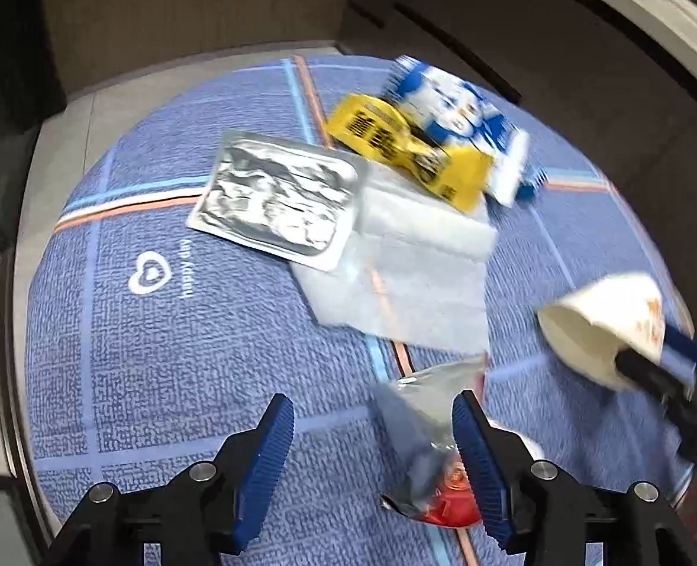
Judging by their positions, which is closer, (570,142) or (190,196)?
(190,196)

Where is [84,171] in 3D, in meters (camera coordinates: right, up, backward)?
(-0.858, 0.380, -0.909)

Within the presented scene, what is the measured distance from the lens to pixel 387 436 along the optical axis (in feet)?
0.550

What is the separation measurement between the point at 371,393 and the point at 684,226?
0.718m

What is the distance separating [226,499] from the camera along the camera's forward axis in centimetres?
6.8

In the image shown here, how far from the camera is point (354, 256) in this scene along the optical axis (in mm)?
212

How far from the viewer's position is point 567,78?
61.2cm

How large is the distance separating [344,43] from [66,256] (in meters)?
1.648

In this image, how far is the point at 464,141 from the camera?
241 mm

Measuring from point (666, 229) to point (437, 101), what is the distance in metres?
0.628

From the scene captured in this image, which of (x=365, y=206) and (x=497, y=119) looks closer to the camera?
(x=365, y=206)

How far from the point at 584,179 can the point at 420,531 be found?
0.371 m

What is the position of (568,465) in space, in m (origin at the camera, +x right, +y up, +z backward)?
(0.134, -0.110, -0.172)

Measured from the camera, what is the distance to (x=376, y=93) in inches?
12.38

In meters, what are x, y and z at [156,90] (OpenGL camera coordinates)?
(-0.761, 0.768, -1.138)

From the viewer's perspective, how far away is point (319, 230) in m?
0.199

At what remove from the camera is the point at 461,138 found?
0.787 feet

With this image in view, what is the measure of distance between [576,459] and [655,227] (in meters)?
0.641

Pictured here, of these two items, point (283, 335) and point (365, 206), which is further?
point (365, 206)

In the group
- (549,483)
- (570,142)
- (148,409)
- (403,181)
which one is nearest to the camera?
(549,483)

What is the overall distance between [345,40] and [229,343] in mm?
1655

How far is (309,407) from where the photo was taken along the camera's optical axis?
16.9cm

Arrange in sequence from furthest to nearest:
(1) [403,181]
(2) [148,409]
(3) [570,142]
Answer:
(3) [570,142]
(1) [403,181]
(2) [148,409]
